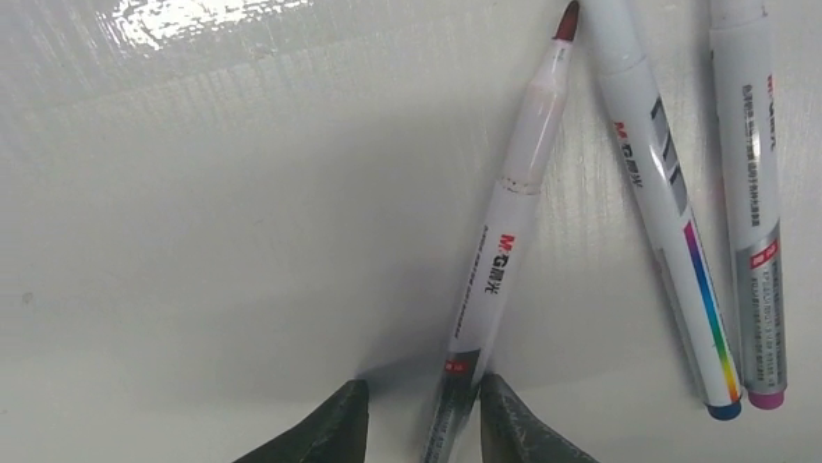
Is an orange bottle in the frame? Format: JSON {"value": false}
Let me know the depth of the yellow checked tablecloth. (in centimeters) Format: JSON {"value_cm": null}
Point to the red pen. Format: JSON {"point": [516, 222]}
